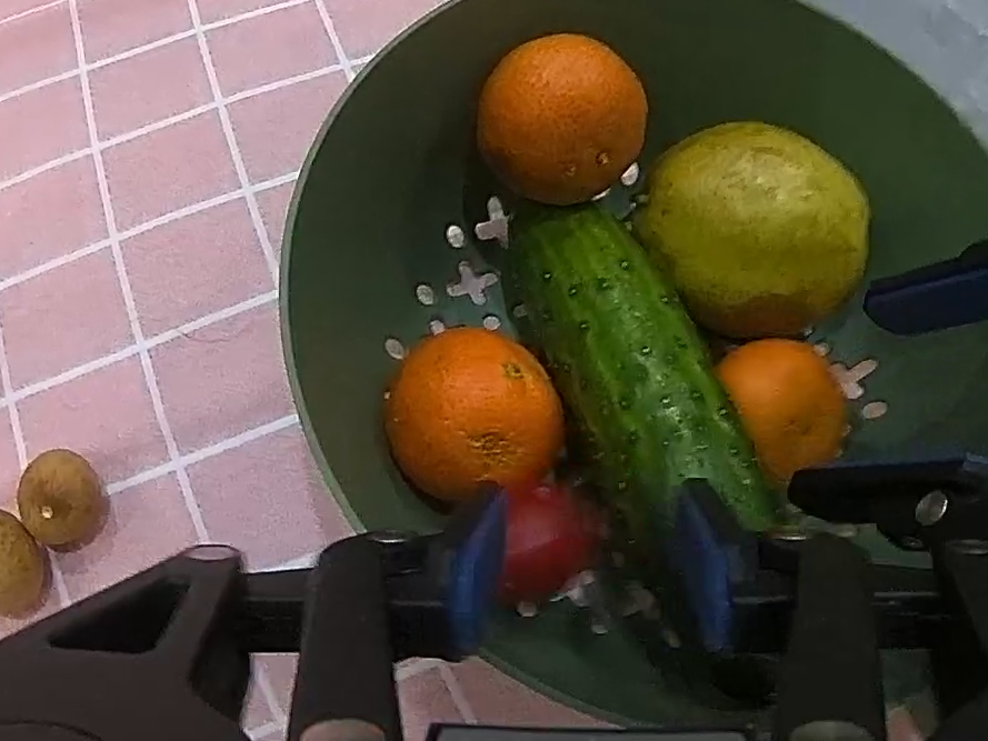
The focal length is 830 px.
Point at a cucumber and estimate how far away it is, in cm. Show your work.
Location: (626, 356)
Edge pixels: (564, 404), (702, 340)
Size in pixels = sqrt((702 - 564)**2 + (404 - 340)**2) = 152 px
Real size ~ 3.8 cm
Depth = focal length * real size / size in pixels = 830 * 3.8 / 152 = 20.8 cm
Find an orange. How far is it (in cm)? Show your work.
Location: (564, 110)
Edge pixels: (501, 178), (620, 58)
Size in pixels = sqrt((620 - 501)**2 + (178 - 58)**2) = 169 px
Real size ~ 4.4 cm
Depth = focal length * real size / size in pixels = 830 * 4.4 / 169 = 21.6 cm
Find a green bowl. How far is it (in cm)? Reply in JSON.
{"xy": [391, 240], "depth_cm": 21.4}
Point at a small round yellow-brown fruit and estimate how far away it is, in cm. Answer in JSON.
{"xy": [58, 491], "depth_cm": 17.7}
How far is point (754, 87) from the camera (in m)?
0.24
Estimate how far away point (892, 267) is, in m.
0.25
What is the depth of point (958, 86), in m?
0.95
